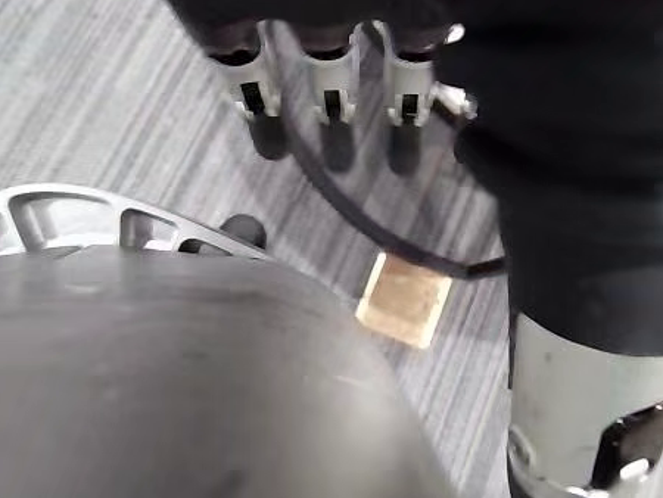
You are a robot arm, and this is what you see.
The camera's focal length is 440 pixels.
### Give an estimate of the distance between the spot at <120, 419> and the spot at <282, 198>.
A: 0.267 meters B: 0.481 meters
B

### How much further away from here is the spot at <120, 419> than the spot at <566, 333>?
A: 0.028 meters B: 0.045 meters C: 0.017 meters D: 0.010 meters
B

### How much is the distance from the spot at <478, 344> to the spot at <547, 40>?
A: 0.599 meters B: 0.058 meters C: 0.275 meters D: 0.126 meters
A

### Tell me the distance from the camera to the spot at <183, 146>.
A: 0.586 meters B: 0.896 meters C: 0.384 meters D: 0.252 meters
A

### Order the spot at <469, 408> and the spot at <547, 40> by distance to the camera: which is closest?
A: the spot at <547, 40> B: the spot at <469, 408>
A

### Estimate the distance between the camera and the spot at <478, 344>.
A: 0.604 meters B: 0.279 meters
A

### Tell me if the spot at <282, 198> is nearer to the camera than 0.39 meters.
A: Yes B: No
B

